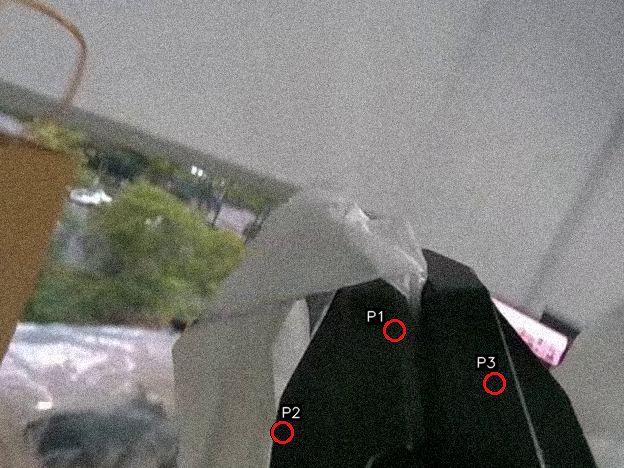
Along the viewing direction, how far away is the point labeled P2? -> 2.5 inches
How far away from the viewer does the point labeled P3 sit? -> 2.5 inches
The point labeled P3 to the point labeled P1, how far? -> 0.5 inches
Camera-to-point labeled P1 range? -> 2.8 inches
